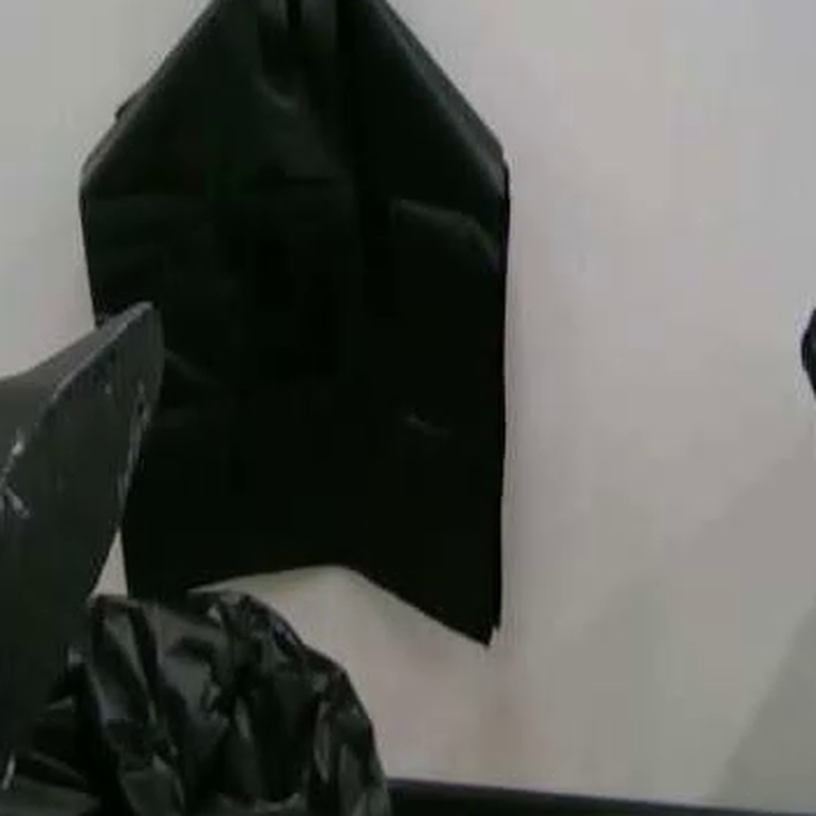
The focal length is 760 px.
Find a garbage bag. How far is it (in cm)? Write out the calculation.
Location: (295, 188)
Opposite edges: (81, 220), (505, 229)
Apparent size = √((505 - 81)² + (229 - 220)²) = 424 px
Actual size ≈ 28.2 cm
Depth = focal length × actual size / apparent size = 760 × 28.2 / 424 = 50.5 cm
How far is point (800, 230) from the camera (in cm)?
50.8
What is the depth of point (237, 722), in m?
0.43
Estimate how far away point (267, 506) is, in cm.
58.2
